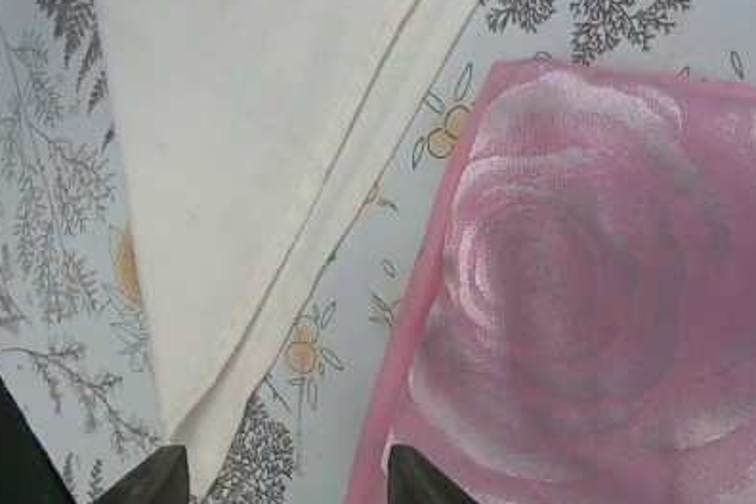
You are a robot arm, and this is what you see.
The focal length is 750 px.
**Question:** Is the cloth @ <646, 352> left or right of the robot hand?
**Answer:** From what I can see, right.

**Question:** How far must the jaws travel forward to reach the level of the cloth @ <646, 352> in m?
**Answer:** Roughly 0.041 m ahead of the tips.

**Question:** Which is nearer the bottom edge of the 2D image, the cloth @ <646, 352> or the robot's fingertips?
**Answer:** The robot's fingertips are nearer the bottom of the 2D image than the cloth @ <646, 352>.

